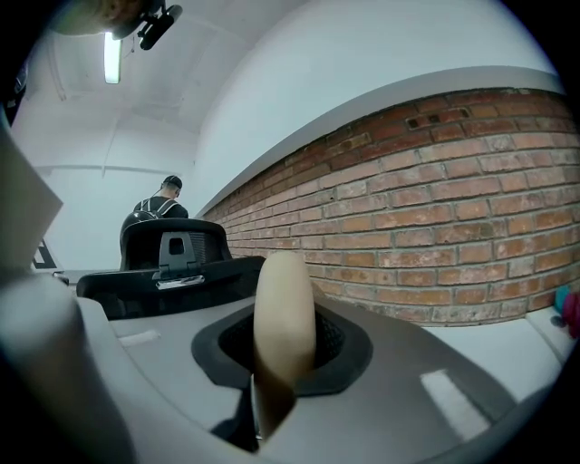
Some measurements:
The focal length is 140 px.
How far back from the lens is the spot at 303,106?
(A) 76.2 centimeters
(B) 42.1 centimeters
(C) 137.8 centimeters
B
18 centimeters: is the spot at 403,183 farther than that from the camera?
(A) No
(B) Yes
B
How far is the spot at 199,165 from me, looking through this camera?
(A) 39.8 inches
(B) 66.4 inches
B
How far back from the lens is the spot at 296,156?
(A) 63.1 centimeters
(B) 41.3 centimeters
A
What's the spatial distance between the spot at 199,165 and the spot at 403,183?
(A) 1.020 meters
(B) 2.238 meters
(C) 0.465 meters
B
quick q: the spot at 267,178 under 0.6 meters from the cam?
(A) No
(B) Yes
A
